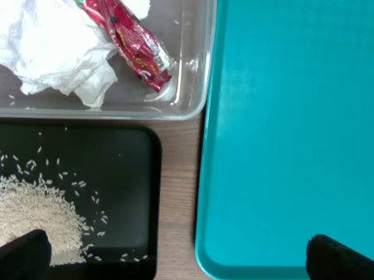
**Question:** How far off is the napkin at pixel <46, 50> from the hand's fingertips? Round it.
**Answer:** 22 cm

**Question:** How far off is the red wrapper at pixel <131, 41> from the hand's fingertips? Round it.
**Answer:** 22 cm

